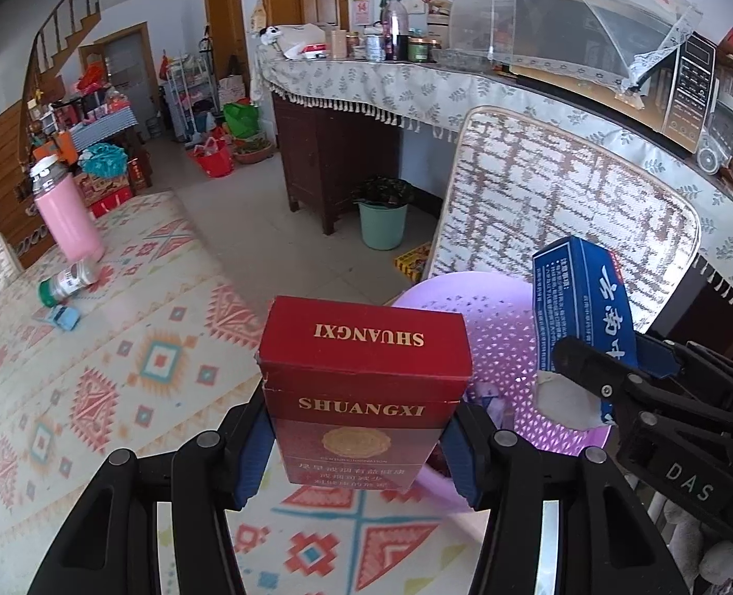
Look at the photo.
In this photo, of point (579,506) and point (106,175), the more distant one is point (106,175).
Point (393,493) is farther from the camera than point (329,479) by 56 mm.
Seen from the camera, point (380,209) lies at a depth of 1349 mm.
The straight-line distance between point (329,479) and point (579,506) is 103 mm.
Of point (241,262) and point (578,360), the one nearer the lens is point (578,360).
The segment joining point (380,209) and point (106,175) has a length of 2030 mm.
